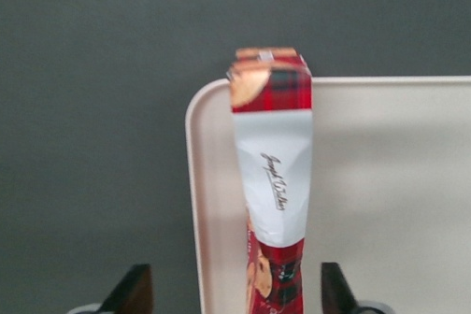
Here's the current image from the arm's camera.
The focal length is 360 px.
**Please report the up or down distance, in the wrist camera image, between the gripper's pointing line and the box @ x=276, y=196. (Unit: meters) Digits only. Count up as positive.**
0.028

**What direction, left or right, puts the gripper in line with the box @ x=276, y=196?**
right

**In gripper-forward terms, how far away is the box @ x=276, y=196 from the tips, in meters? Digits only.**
0.021

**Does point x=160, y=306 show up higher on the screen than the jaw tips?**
no

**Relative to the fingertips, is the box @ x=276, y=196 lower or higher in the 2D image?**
higher

